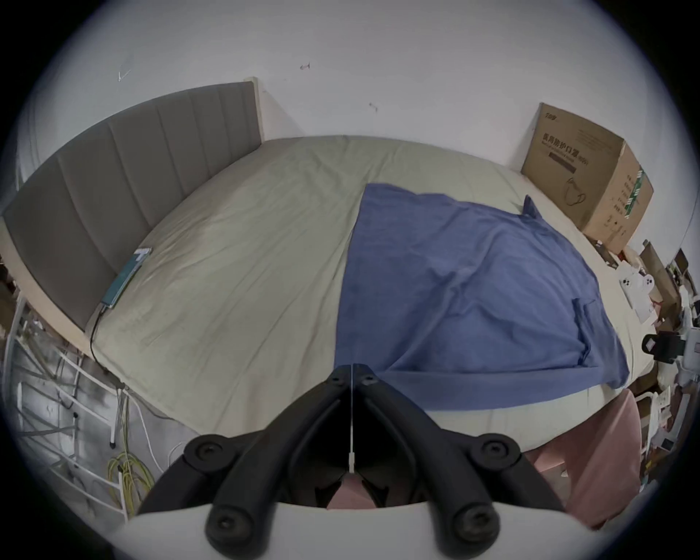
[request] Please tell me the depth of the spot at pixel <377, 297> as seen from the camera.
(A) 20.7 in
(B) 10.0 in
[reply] (B)
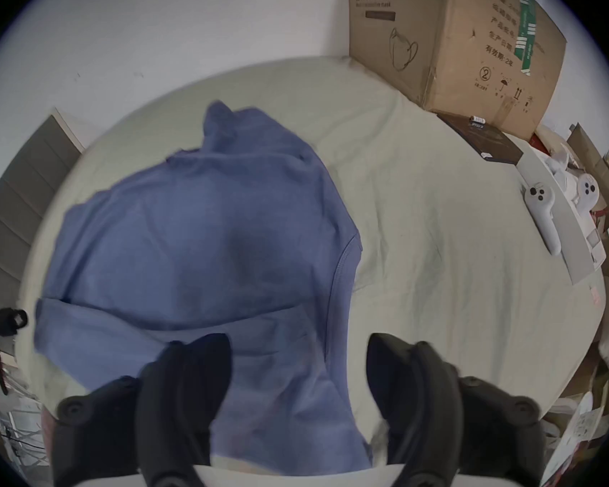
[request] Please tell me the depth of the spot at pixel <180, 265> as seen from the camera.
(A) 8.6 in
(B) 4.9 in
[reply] (A)
